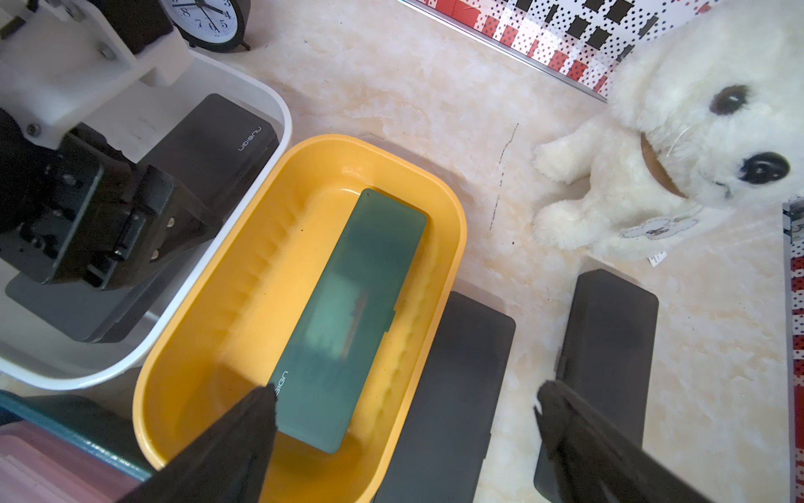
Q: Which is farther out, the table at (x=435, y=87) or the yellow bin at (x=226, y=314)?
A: table
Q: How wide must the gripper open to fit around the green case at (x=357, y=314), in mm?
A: 68
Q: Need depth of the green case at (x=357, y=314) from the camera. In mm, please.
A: 237
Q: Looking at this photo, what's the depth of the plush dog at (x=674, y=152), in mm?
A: 184
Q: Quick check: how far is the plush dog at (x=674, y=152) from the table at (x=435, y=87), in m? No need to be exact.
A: 0.26
